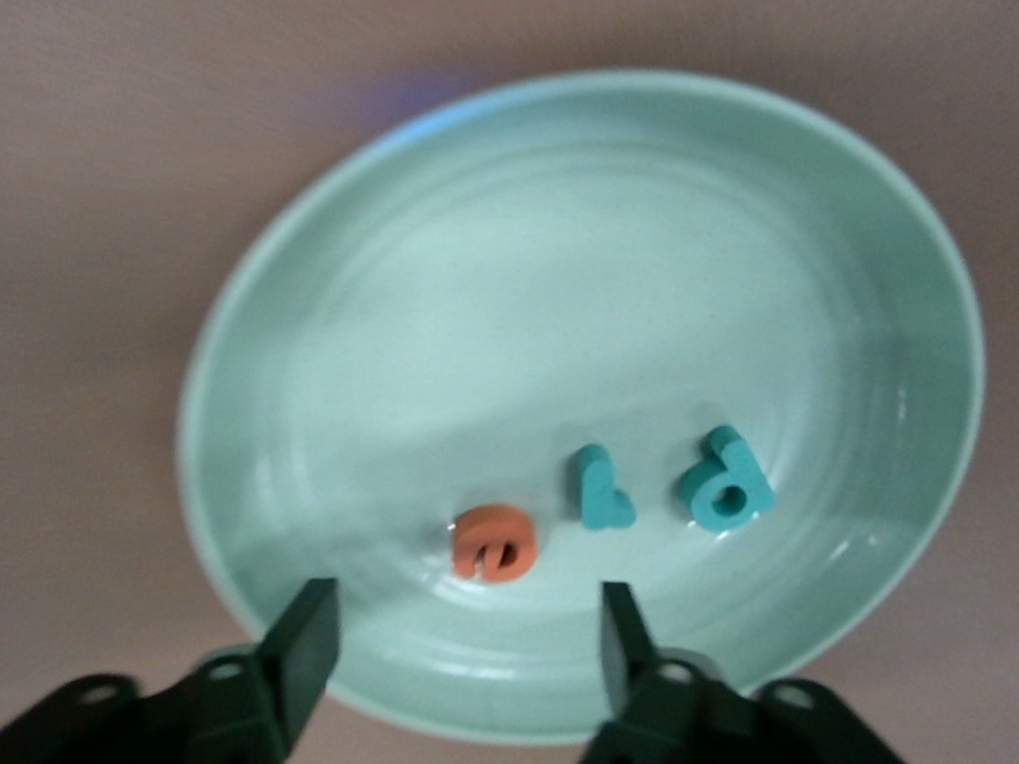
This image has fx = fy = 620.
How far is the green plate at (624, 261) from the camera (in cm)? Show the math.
Physical size ≈ 18.8 cm
Edges: (188, 520), (968, 284)
Apparent size = √((968 - 188)² + (520 - 284)²) = 815 px
Depth = focal length × physical size / apparent size = 620 × 18.8 / 815 = 14.3 cm
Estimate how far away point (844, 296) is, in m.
0.154
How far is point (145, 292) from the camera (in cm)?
14.8
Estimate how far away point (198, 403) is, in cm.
13.4
